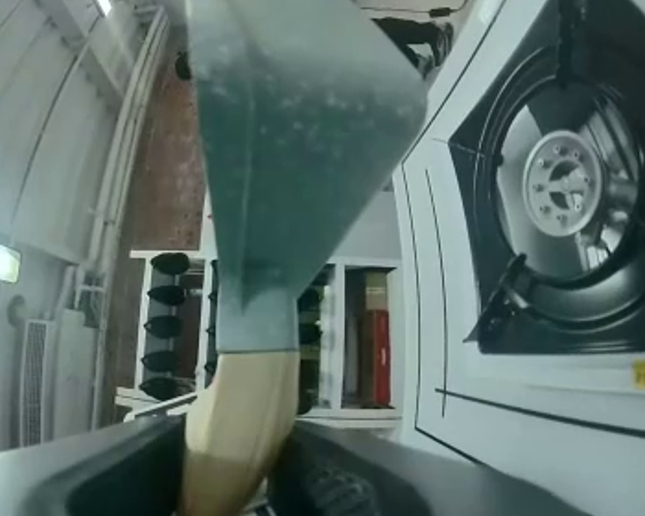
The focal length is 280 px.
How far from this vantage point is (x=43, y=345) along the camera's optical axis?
1198 mm

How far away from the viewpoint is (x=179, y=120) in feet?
8.319

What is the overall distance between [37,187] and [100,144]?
98.5cm

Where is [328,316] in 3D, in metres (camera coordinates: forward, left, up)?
(1.841, -0.050, -0.378)

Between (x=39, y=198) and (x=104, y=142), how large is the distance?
109.5cm

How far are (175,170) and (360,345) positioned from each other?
89.98 inches

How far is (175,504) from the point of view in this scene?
6.5 cm

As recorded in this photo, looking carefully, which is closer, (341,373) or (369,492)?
(369,492)

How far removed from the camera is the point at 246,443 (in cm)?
7.0

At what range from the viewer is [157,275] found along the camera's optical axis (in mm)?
1573

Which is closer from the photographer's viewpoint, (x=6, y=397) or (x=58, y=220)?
(x=6, y=397)

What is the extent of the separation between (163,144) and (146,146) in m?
0.189

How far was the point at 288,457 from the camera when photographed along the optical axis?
76mm

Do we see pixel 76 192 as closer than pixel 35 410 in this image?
No

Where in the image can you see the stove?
(594, 205)

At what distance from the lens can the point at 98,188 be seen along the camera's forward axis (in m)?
2.040

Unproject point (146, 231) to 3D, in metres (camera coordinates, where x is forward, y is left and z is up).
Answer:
(2.207, 1.591, 0.282)

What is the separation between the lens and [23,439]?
0.869 m
